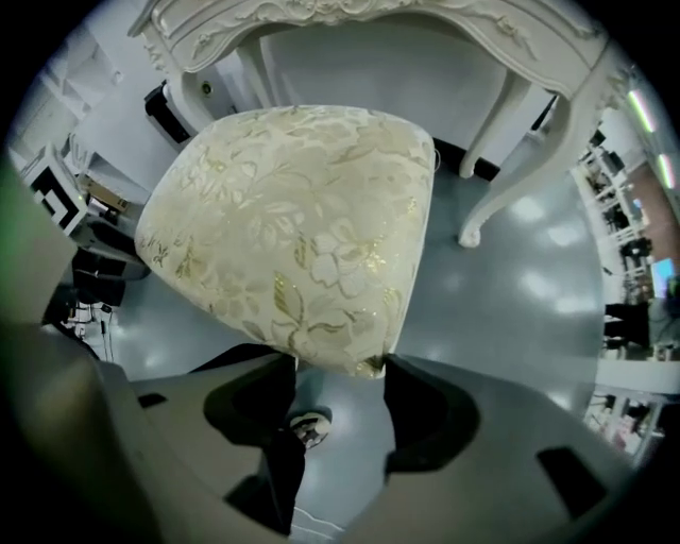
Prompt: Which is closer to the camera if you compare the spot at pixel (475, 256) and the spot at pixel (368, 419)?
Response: the spot at pixel (368, 419)

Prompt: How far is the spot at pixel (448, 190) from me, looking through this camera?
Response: 58.2 cm

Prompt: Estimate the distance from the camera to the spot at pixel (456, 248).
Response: 52.2 cm

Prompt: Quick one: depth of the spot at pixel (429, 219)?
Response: 55.9 cm

